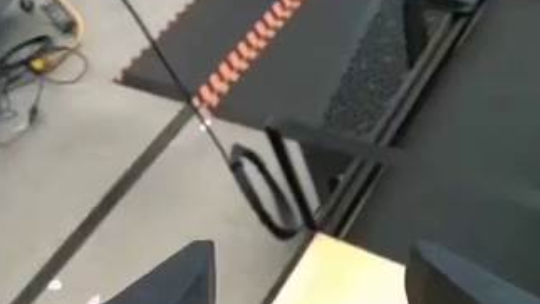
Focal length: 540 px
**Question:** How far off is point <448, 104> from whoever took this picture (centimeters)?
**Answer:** 53.9

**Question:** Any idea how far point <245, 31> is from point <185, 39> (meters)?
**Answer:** 0.265

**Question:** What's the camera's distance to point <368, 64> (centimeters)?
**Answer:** 102.8

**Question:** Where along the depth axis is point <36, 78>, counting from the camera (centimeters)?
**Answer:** 238.2

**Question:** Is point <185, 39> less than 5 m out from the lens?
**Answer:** yes

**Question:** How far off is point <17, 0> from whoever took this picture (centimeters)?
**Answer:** 276.6

